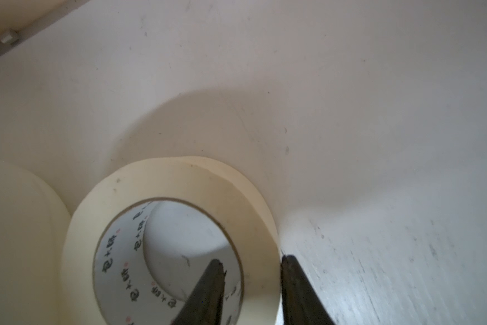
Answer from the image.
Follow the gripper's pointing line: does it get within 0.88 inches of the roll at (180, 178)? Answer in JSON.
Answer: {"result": false}
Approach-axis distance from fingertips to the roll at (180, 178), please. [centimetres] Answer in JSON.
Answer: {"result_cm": 1.2}
